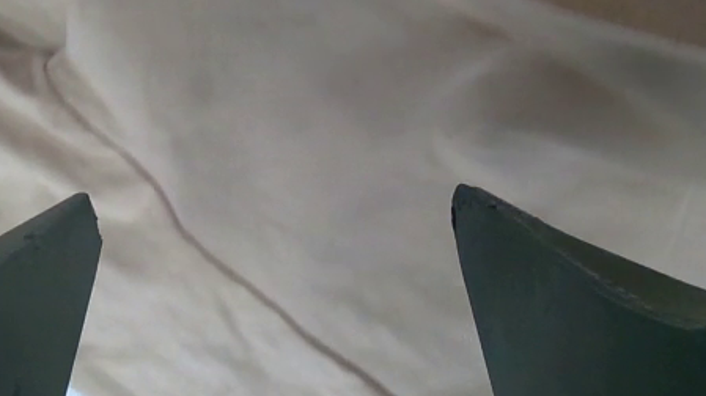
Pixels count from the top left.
How far ahead of the fingertips, along the approach axis, is the point @ (x=290, y=319)? [m] Return JSON.
=> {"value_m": 0.009}
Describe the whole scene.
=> A pale, beige-looking cloth with soft folds fills most of the view, and a thin darker line runs diagonally across it. Two dark grey gripper fingers reach in from the lower left and lower right.
How far do I need to slide sideways to line up with the point @ (x=290, y=319)? [m] Return JSON. Positive means right.
=> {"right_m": 0.005}
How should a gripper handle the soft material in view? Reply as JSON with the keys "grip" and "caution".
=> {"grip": "pinch a raised fold gently between the two fingers", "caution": "avoid snagging or pulling hard on the fabric"}
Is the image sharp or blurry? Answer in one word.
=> Blurry
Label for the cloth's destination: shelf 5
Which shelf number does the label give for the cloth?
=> The label gives shelf 5.
